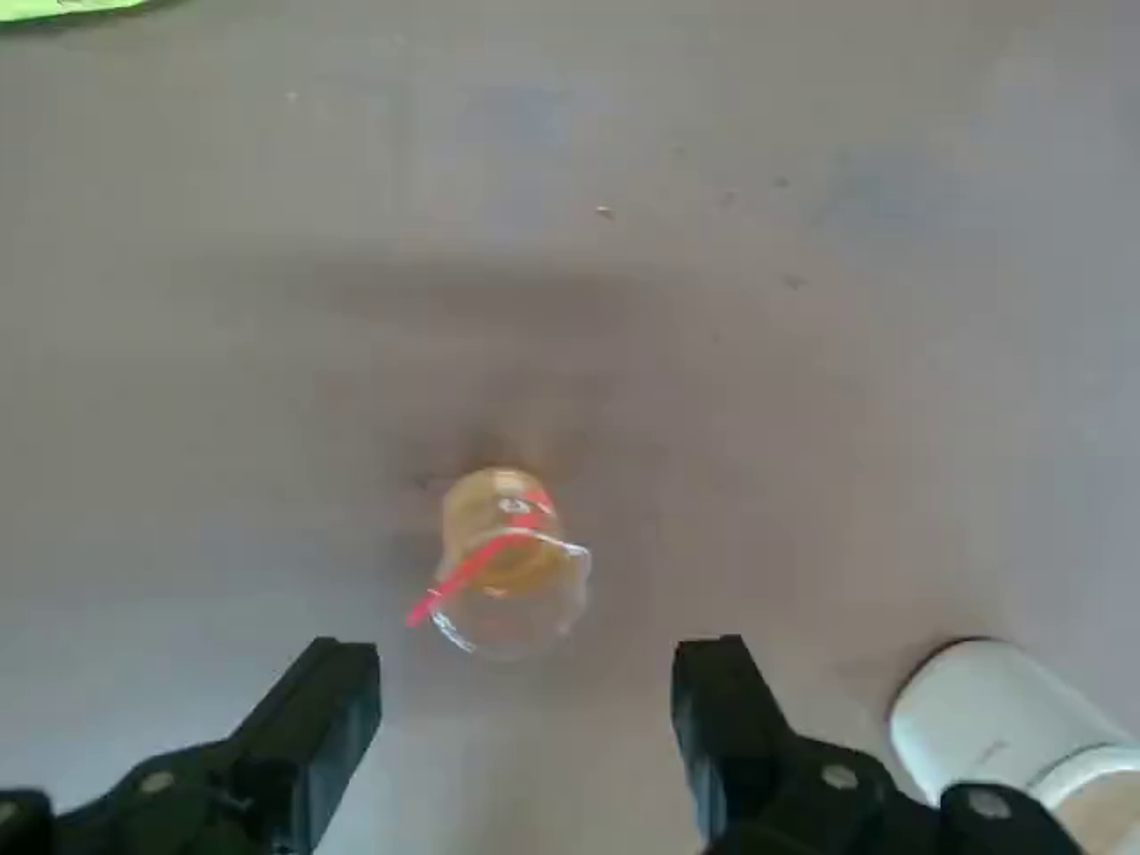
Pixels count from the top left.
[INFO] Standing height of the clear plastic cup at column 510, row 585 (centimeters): 9.2
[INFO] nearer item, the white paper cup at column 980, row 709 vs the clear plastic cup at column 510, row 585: clear plastic cup
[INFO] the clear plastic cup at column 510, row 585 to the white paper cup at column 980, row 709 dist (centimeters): 34.8
